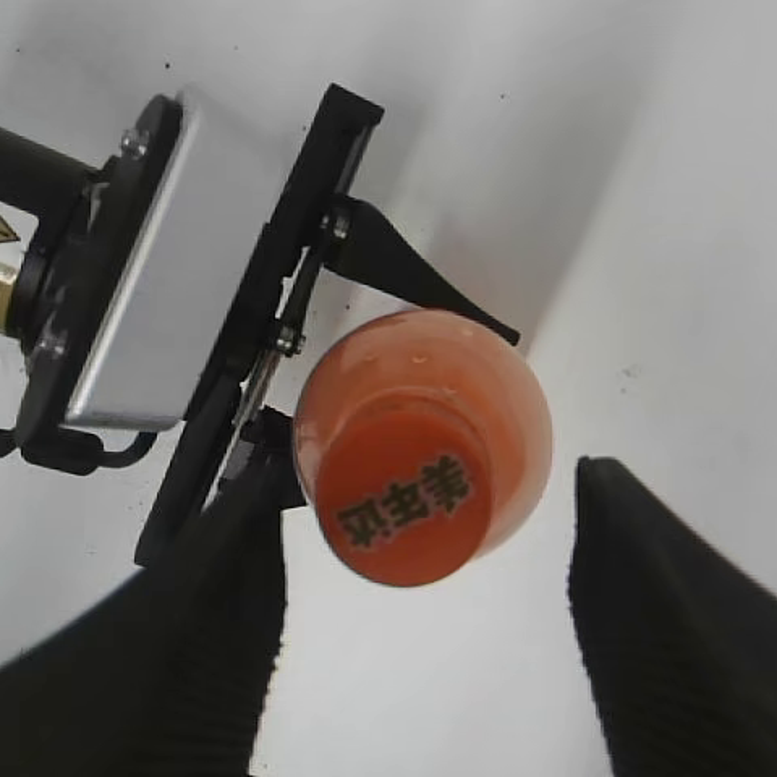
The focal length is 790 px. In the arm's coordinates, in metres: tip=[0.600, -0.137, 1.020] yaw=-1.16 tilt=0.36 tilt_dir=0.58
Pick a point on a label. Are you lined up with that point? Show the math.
Label: at (0, 230)
Spot straight below the gripper: (430, 519)
Gap right in the picture ≈ -0.117 m
Gap up in the picture ≈ 0.053 m
Picture right, in the arm's axes = (cos(yaw), sin(yaw)) = (cos(-1.16), sin(-1.16)) = (0.399, -0.917)
Picture up, in the arm's axes = (-sin(yaw), cos(yaw)) = (0.917, 0.399)
Move = gap right × picture right + gap up × picture up = -0.117 × (0.399, -0.917) + 0.053 × (0.917, 0.399) = (0.002, 0.128) m
New position = tip + move = (0.600, -0.137) + (0.002, 0.128) = (0.602, -0.009) m
Distance to move = √(0.002² + 0.128²) = 0.128 m
Lined up (within 0.02 m)? 0.128 ≥ 0.02, so no
